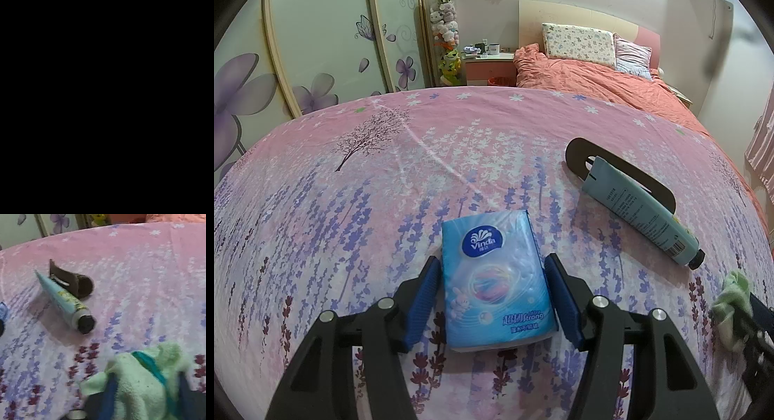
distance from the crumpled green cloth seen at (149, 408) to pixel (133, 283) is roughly 144 mm
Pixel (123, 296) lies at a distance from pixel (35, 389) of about 123 mm.
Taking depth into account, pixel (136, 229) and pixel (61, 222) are 1667 mm apart.
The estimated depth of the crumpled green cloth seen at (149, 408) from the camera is 95 mm.
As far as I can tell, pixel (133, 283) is 209 mm from the camera.
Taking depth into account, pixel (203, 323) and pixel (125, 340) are 69 mm apart.
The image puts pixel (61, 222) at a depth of 1723 mm.
